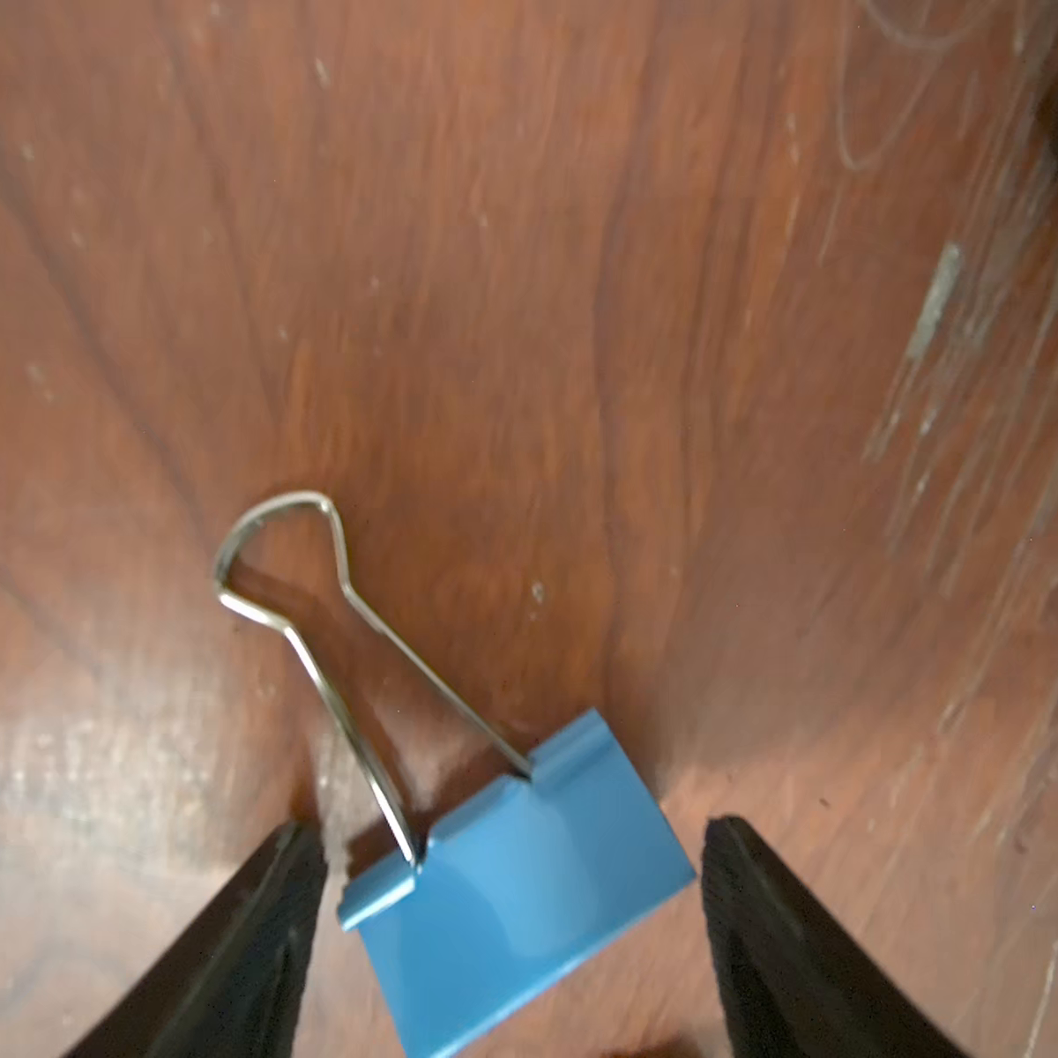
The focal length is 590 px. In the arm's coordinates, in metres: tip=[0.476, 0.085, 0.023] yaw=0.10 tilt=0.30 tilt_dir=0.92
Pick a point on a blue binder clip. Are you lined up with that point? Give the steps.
Blue binder clip: pixel (480, 912)
Going straight down, the gripper lands at: (520, 859)
Offset right in the image: about -0.007 m
Offset up in the image: about -0.007 m
Image right, in the arm's axes = (cos(yaw), sin(yaw)) = (cos(0.10), sin(0.10)) = (0.995, 0.100)
Image up, in the arm's axes = (-sin(yaw), cos(yaw)) = (-0.100, 0.995)
Move = offset right * image right + offset up * image up = -0.007 * (0.995, 0.100) + (-0.007) * (-0.100, 0.995) = (-0.006, -0.008) m
New position = tip + move = (0.476, 0.085) + (-0.006, -0.008) = (0.470, 0.077) m
Distance to move = sqrt((-0.006)^2 + (-0.008)^2) = 0.010 m
Lined up (within 0.02 m)? 0.010 < 0.02, so yes
